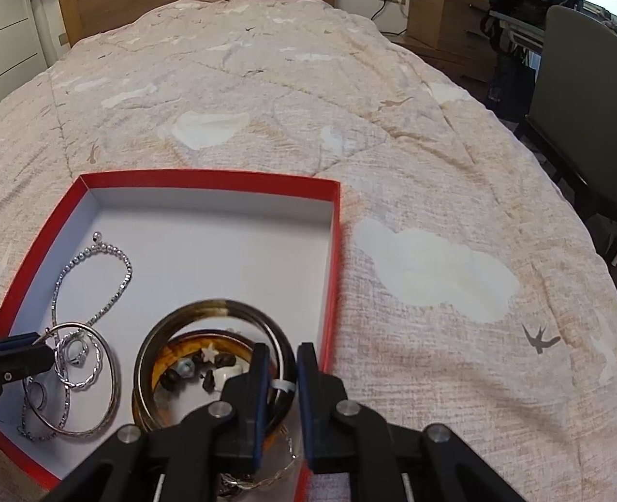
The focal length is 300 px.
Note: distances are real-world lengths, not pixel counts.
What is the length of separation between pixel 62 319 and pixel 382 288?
0.693 ft

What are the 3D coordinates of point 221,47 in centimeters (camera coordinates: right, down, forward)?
(-19.6, -49.9, 57.6)

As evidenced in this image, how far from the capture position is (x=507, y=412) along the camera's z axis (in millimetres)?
114

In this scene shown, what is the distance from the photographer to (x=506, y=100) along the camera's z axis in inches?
42.17

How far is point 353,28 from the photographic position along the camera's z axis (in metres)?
0.676

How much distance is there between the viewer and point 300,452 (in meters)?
0.116

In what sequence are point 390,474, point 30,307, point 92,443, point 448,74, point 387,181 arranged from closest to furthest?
1. point 390,474
2. point 92,443
3. point 30,307
4. point 387,181
5. point 448,74

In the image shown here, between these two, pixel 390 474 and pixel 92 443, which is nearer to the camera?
pixel 390 474

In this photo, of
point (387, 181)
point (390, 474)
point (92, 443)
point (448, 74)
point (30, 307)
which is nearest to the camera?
point (390, 474)

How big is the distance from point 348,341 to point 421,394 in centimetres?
4.7

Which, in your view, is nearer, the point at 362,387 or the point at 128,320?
the point at 362,387

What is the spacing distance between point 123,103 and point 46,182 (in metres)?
0.207

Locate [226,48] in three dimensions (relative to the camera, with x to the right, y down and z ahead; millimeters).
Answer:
(-178, -481, 563)

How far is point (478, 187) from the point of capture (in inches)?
9.22

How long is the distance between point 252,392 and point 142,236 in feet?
0.518

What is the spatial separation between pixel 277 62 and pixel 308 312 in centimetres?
49.3

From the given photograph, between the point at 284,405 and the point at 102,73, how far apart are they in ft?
2.888

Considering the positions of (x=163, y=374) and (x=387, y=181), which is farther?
(x=387, y=181)

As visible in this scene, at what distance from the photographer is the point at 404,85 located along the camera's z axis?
1.204ft

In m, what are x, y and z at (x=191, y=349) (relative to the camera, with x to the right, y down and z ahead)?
(-0.058, 0.049, 0.135)

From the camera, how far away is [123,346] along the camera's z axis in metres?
0.143

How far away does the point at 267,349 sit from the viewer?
0.361 ft

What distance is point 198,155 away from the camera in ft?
0.810
